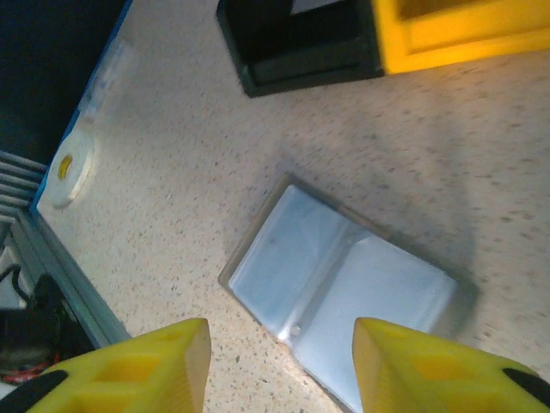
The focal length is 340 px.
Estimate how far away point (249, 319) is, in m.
0.258
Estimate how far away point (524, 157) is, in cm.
18.1
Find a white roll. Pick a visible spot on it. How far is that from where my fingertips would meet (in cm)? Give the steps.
Where the fingertips would meet: at (281, 335), depth ≈ 9.3 cm
White roll: at (71, 163), depth ≈ 50.7 cm
Forward = object depth - fingertip depth = 50.7 - 9.3 = 41.4 cm
Right of the fingertips ≈ -31.2 cm
Down from the fingertips ≈ -10.5 cm
Distance = sqrt(forward^2 + right^2 + down^2) = sqrt(41.4^2 + (-31.2)^2 + (-10.5)^2) = 52.9 cm
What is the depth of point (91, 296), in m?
0.396
